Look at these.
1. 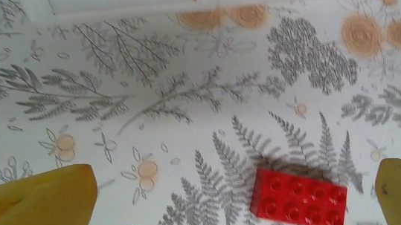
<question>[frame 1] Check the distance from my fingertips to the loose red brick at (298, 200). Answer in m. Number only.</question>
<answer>0.126</answer>
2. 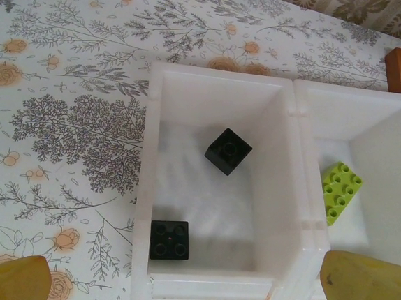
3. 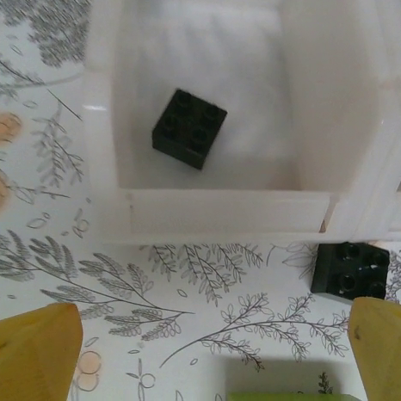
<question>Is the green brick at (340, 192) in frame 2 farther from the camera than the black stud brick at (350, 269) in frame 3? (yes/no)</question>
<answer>yes</answer>
